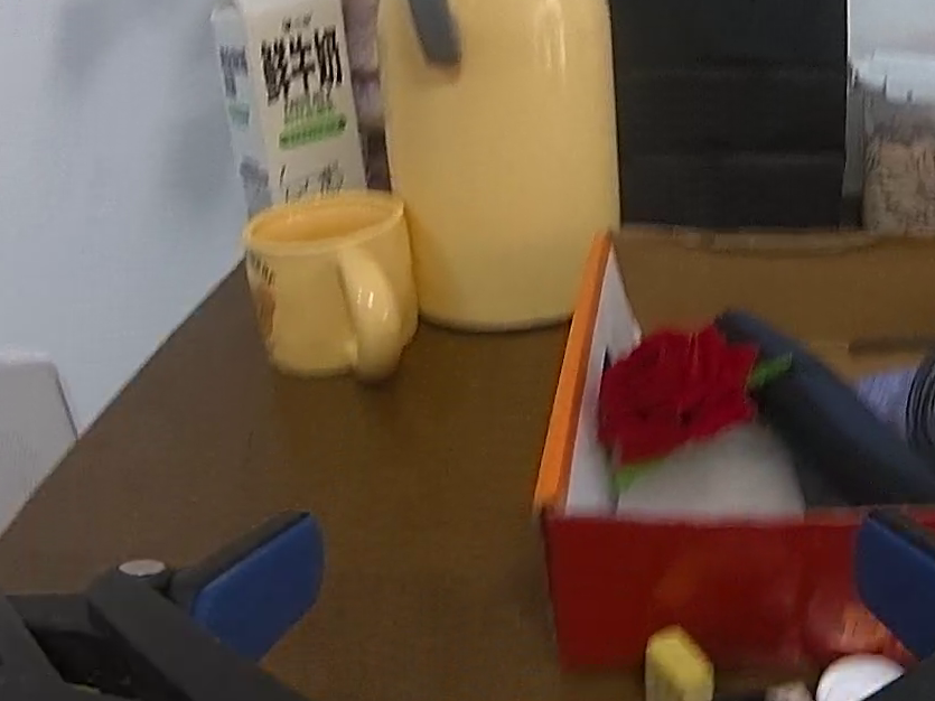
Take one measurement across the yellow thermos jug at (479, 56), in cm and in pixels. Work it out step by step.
Real size: about 13.2 cm
Opposite edges: (380, 62), (610, 49)
Size in pixels = sqrt((610 - 380)^2 + (62 - 49)^2) = 230 px
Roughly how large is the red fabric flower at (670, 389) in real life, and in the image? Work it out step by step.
Real size: about 6.2 cm
Opposite edges: (597, 420), (757, 353)
Size in pixels = sqrt((757 - 597)^2 + (420 - 353)^2) = 173 px
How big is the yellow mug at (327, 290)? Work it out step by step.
Real size: about 9.1 cm
Opposite edges: (253, 299), (412, 280)
Size in pixels = sqrt((412 - 253)^2 + (299 - 280)^2) = 160 px
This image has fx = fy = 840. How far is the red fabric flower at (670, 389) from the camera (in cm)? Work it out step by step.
Distance = focal length * real size / size in pixels = 840 * 6.2 / 173 = 30.1 cm
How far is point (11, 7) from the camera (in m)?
0.654
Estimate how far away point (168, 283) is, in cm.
77.5
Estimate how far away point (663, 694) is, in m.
0.225
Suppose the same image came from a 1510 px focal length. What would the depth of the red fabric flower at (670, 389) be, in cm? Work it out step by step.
Distance = focal length * real size / size in pixels = 1510 * 6.2 / 173 = 54.1 cm
